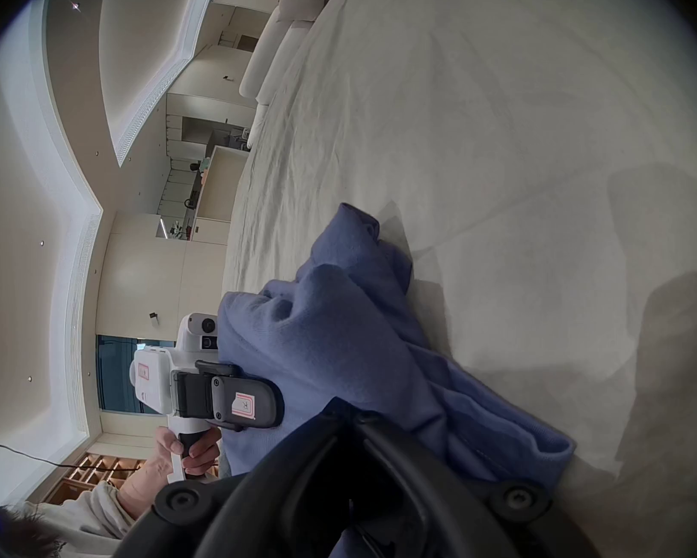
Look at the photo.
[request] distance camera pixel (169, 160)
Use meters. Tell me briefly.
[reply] The depth of pixel (169, 160) is 4.99 m.
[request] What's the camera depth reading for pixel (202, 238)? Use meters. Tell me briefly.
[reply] The range from the camera to pixel (202, 238) is 3.36 m.
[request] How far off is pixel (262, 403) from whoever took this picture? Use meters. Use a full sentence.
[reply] The distance from the camera to pixel (262, 403) comes out to 0.15 m.
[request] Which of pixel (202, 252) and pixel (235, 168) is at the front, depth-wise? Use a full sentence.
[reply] For pixel (202, 252) versus pixel (235, 168), closer to the camera is pixel (202, 252).
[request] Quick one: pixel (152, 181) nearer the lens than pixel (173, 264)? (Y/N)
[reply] N
